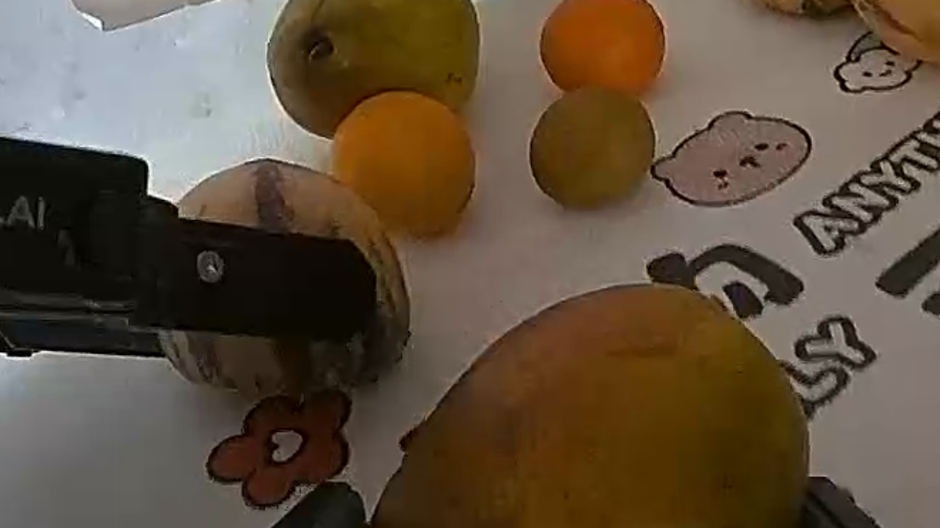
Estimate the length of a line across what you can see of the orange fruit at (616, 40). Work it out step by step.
Physical span ≈ 3.4 cm
Endpoints: (541, 37), (665, 42)
Apparent span = √((665 - 541)² + (42 - 37)²) = 124 px
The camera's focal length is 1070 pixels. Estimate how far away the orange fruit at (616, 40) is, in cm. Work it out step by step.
Distance from the camera = focal length · physical span / apparent span = 1070 · 3.4 / 124 = 29.3 cm
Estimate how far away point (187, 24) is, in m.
0.307
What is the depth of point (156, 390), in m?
0.233
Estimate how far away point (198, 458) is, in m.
0.213
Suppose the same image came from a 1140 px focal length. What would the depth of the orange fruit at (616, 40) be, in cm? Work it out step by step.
Distance from the camera = focal length · physical span / apparent span = 1140 · 3.4 / 124 = 31.3 cm
